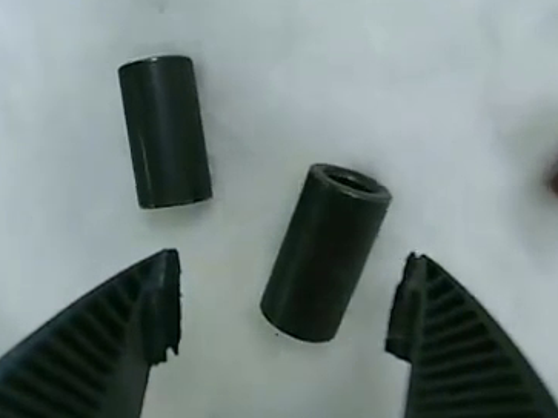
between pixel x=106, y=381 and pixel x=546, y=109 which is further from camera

pixel x=546, y=109

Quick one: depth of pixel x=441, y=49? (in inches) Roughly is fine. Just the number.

6

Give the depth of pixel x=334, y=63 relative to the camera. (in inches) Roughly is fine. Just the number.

6

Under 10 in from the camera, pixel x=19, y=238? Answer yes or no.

yes

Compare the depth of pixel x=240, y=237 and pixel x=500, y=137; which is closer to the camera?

pixel x=500, y=137

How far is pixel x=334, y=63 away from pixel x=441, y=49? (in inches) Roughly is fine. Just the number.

1

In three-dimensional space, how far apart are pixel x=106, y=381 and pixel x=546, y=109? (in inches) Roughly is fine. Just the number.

4

